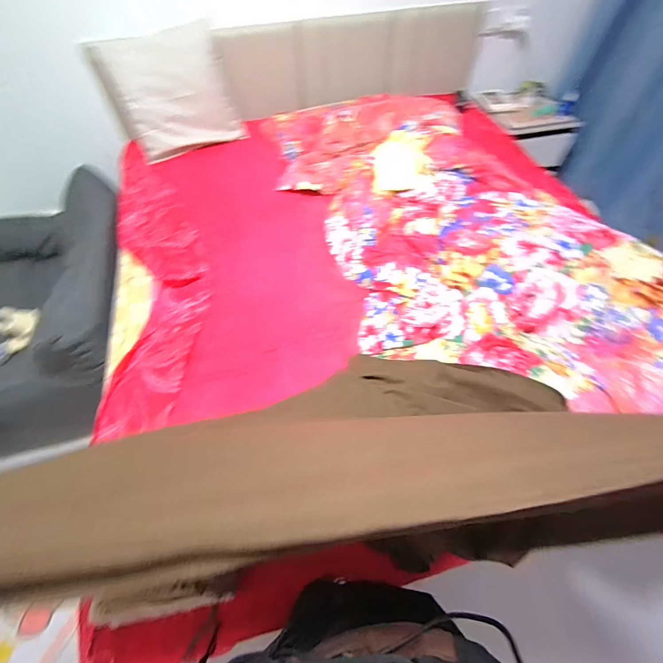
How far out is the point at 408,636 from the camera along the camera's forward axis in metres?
0.379

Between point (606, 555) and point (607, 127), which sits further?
point (607, 127)

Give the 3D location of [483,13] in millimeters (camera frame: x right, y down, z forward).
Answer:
(724, -1519, 1676)

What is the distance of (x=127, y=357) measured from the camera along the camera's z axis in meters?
0.996

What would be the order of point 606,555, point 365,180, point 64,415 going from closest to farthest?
1. point 64,415
2. point 365,180
3. point 606,555

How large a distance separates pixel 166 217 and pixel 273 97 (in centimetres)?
79.2

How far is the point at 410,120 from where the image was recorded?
56.38 inches

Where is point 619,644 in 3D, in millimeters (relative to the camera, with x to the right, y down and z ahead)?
(1136, 1236, 1386)

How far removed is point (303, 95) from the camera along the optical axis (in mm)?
1673

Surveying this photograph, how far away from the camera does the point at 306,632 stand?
0.408 m

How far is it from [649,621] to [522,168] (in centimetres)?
183.9

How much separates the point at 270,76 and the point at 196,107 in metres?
0.357

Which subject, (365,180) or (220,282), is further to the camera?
(365,180)

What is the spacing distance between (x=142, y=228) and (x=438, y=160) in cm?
110.2

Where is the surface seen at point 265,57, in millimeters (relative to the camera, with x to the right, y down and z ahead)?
(-283, -1178, 1509)

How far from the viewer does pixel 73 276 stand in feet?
4.076

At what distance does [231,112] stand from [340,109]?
1.583 feet

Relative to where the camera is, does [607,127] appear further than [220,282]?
Yes

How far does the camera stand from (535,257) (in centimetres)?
97.3

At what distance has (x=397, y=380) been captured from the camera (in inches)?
31.76

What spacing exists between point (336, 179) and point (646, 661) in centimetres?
219.9

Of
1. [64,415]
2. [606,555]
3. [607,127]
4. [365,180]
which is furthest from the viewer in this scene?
[607,127]

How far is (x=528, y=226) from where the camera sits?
1.047m
